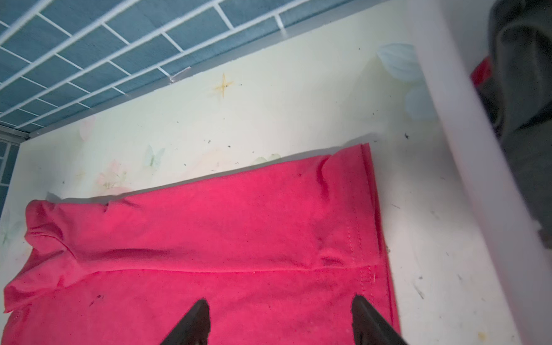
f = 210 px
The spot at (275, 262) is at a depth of 20 centimetres.
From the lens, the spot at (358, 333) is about 8 centimetres away.
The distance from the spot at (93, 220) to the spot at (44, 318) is 19 centimetres.
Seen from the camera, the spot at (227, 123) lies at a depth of 28 centimetres.
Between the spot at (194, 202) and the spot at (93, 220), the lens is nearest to the spot at (194, 202).
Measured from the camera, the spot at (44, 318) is 34 centimetres away.
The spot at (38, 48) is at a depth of 34 centimetres.
